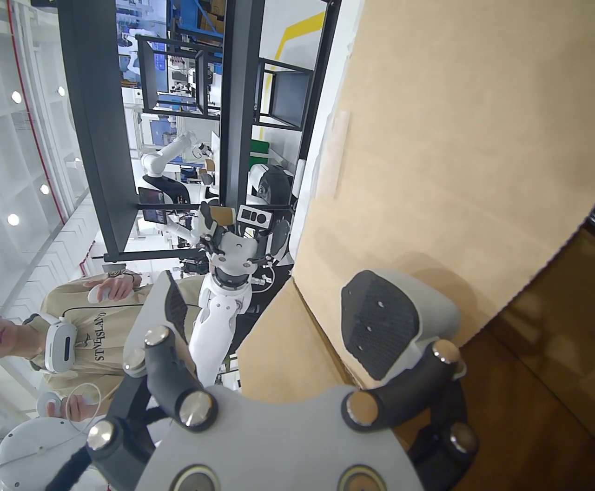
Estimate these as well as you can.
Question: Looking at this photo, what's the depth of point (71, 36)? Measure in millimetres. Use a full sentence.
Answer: By my estimate, point (71, 36) is 332 millimetres from the camera.

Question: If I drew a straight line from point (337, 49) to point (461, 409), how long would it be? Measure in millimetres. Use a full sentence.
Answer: Measured point to point, point (337, 49) and point (461, 409) are 477 millimetres apart.

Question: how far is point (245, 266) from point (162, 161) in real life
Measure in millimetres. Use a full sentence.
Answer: From point (162, 161) to point (245, 266) it is 1322 millimetres.

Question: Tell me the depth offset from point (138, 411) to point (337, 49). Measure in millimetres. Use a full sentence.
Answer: Taking point (138, 411) as the reference, point (337, 49) is farther away by 285 millimetres.

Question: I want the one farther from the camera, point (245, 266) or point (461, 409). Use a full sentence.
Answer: Of point (245, 266) and point (461, 409), the one with the larger depth is point (245, 266).

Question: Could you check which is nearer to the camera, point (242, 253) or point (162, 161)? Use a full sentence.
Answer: Of the two, point (242, 253) and point (162, 161), the one nearest the camera is point (242, 253).

